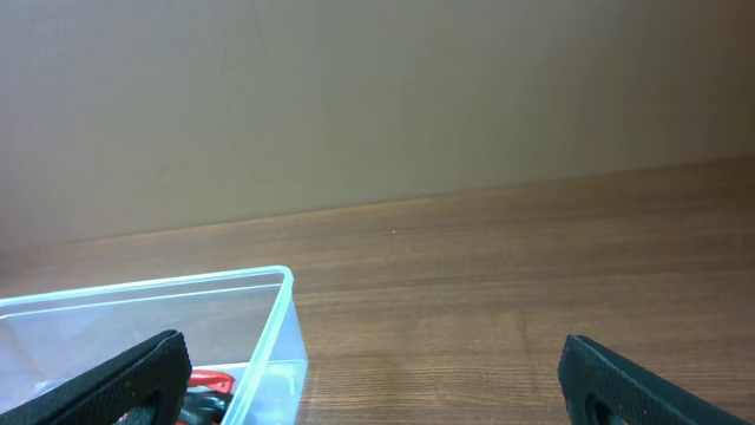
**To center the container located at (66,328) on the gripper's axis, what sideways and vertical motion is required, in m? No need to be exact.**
left by 0.29 metres, down by 0.18 metres

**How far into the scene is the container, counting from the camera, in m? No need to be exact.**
0.36 metres

